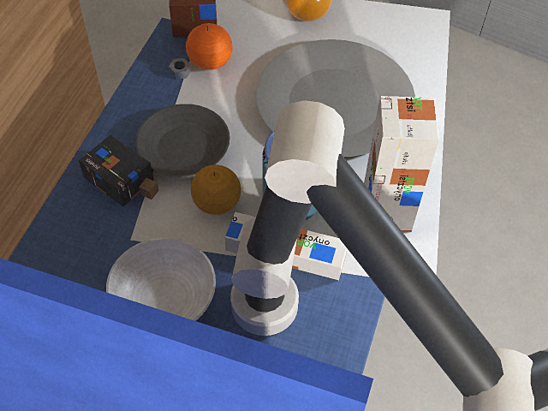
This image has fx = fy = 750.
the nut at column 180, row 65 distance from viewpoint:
51.1 inches.
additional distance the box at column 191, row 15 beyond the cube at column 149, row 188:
7.0 inches.
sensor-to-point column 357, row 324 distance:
40.5 inches.
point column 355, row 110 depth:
49.0 inches.
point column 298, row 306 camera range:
41.0 inches.
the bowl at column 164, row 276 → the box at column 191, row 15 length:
19.5 inches.
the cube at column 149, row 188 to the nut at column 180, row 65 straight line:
10.8 inches.
